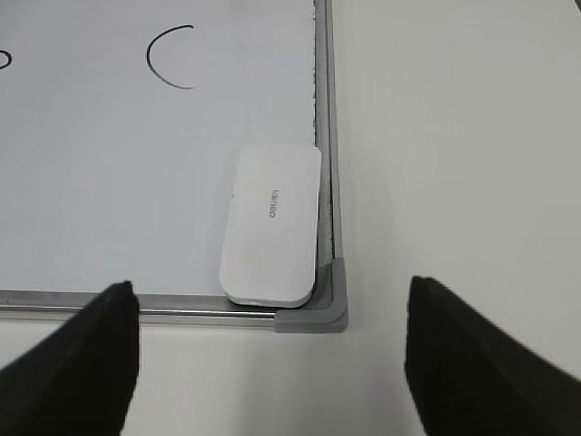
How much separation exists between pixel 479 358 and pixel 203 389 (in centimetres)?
25.2

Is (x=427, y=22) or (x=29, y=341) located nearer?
(x=29, y=341)

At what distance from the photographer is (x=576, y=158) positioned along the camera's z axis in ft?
1.324

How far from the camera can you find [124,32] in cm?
49.3

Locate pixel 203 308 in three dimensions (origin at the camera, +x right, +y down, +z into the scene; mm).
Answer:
(-55, 57, 324)

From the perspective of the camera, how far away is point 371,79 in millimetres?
458

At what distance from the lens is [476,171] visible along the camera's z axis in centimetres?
39.8

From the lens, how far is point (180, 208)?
37.5 centimetres

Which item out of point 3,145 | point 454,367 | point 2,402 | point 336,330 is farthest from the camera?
point 3,145

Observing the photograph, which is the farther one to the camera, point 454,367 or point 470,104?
point 470,104

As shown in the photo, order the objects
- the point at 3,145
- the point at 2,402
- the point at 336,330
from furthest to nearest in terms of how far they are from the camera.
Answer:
the point at 3,145
the point at 336,330
the point at 2,402

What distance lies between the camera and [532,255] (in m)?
0.356

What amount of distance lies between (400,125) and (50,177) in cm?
28.0

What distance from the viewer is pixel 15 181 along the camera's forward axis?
0.391m

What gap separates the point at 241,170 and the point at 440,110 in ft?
0.591

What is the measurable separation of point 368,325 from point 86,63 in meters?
0.344

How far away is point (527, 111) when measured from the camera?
43.2 cm

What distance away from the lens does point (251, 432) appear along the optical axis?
0.972ft

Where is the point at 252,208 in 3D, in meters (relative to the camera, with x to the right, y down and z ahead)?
(-0.027, -0.007, 0.365)

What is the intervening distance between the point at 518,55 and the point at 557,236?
19.5 cm

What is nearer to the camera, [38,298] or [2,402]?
[2,402]

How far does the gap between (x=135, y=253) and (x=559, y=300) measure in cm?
28.1

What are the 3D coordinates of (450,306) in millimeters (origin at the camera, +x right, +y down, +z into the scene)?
(31, 17, 102)
